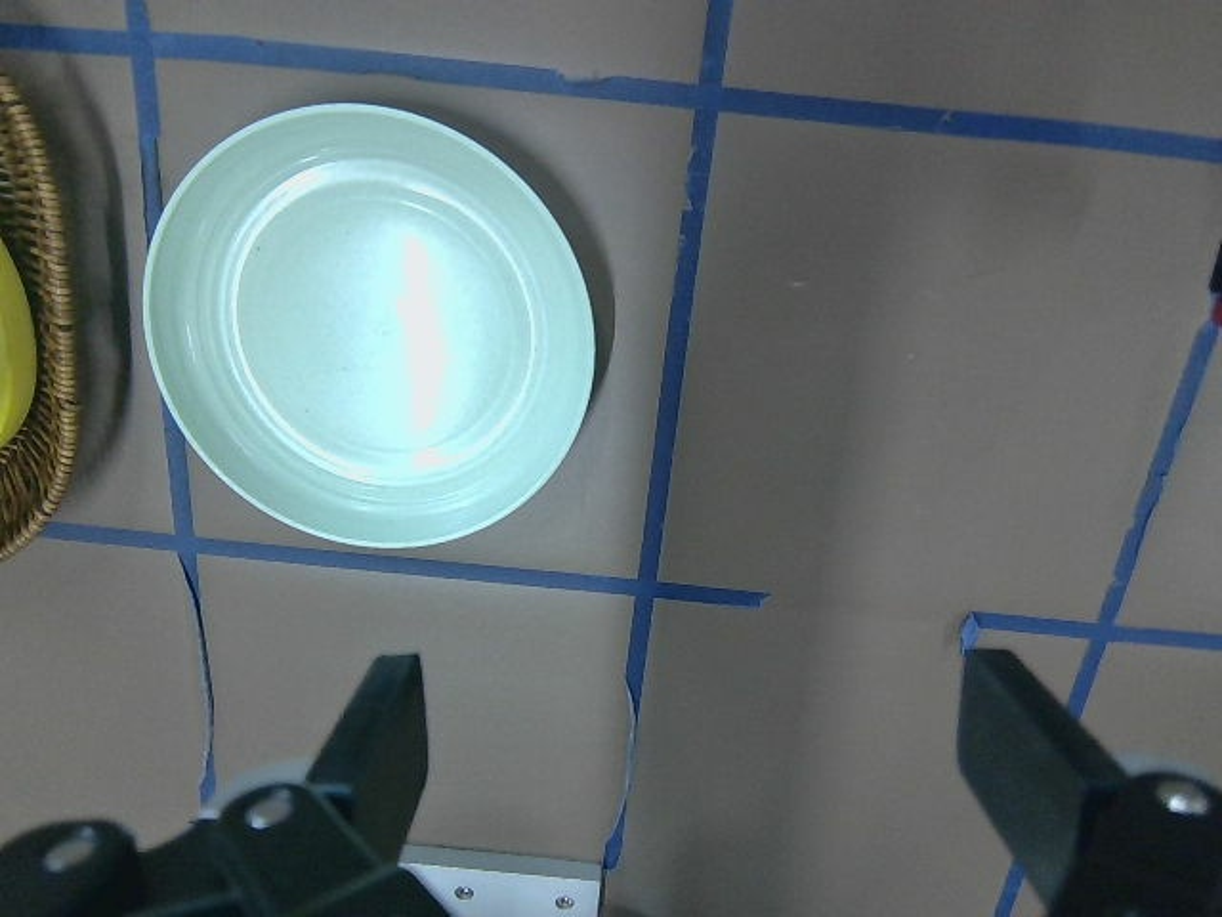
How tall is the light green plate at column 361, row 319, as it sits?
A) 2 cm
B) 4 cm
A
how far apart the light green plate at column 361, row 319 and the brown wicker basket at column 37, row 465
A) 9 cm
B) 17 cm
B
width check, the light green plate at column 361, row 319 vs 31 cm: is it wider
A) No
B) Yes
A
